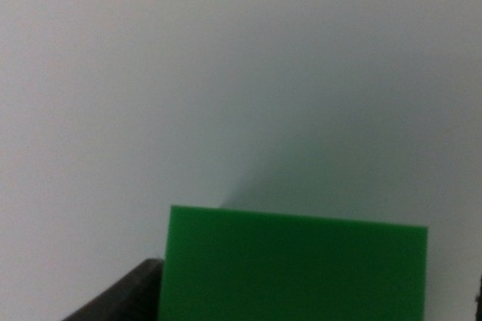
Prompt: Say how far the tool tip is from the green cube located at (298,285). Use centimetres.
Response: 1.7 centimetres

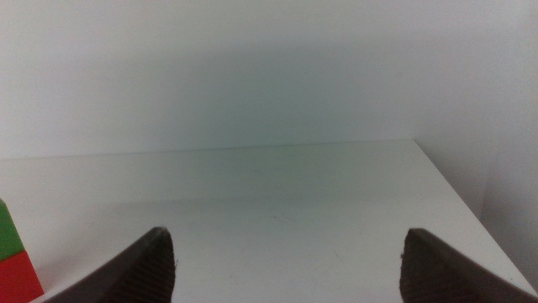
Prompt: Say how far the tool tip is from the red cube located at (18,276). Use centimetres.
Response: 34.1 centimetres

